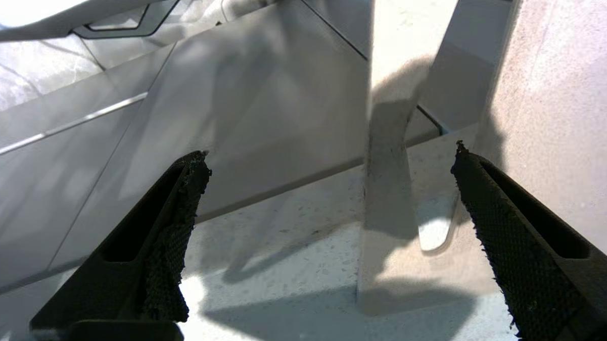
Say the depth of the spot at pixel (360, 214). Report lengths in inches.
6.3 in

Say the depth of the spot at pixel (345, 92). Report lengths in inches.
12.3 in

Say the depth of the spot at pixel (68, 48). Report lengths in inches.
31.1 in

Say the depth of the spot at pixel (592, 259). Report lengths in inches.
2.8 in

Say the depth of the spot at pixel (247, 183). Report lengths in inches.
9.6 in

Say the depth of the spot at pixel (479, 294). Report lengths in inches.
8.0 in

